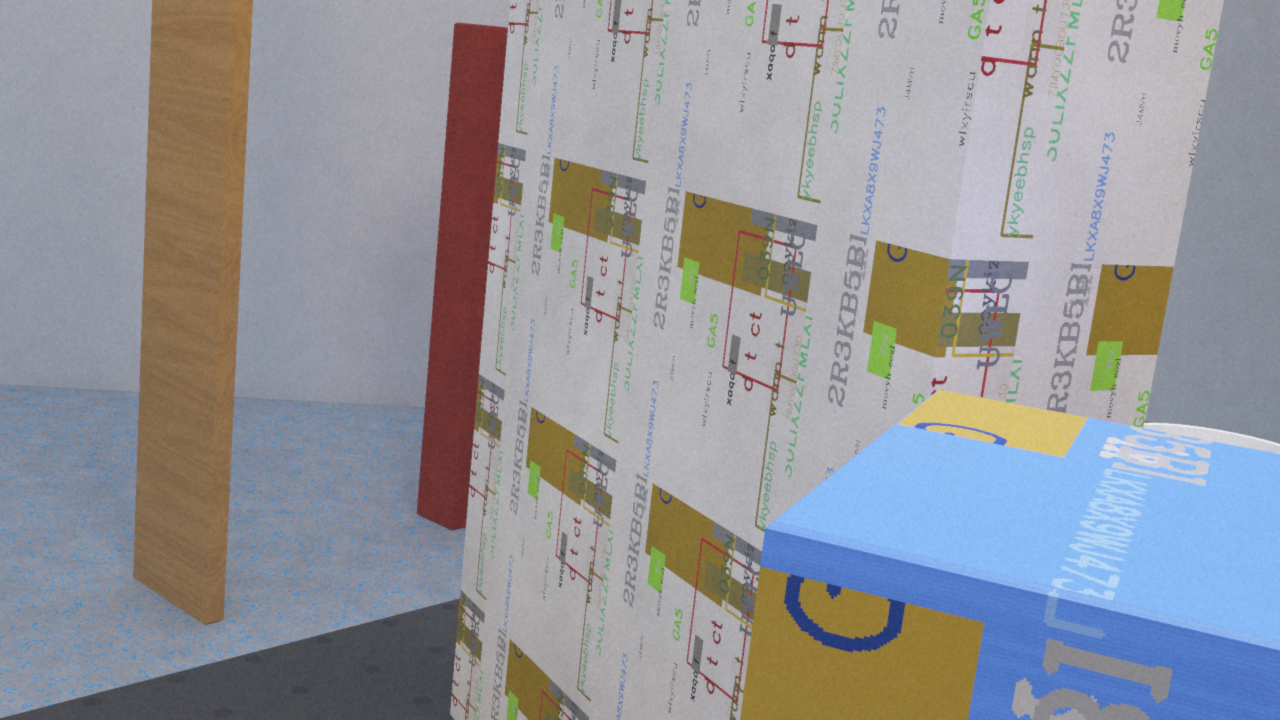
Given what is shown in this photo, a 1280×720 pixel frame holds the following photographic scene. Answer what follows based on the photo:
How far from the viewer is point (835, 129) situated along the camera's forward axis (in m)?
0.275

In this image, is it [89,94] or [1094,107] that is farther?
[89,94]

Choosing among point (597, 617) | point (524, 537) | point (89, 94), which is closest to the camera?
point (597, 617)

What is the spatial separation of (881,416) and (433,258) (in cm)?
343.6

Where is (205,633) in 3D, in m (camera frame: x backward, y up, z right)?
(-2.221, -0.433, -0.687)

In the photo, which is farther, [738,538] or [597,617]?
[597,617]

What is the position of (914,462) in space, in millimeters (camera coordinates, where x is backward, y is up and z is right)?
(-193, -14, 38)

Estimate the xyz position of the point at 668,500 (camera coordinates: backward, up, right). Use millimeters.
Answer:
(-333, -33, 7)

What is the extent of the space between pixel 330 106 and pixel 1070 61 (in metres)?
3.414

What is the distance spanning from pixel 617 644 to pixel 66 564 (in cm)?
231.7

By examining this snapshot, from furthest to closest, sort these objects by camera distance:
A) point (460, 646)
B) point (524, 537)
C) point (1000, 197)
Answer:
point (460, 646) > point (524, 537) > point (1000, 197)

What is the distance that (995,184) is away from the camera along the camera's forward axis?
0.813 ft

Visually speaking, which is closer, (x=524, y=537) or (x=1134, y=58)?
(x=1134, y=58)

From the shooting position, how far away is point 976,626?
153 millimetres

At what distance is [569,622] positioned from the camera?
379 mm

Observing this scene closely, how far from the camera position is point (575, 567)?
375 millimetres

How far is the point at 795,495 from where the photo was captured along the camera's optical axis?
288 millimetres

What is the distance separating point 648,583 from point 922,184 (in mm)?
132

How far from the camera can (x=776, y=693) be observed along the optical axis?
163mm

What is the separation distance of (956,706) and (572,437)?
228mm

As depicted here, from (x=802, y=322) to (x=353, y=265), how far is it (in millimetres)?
3415

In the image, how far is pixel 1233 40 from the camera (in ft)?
12.881

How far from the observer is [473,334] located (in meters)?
2.730
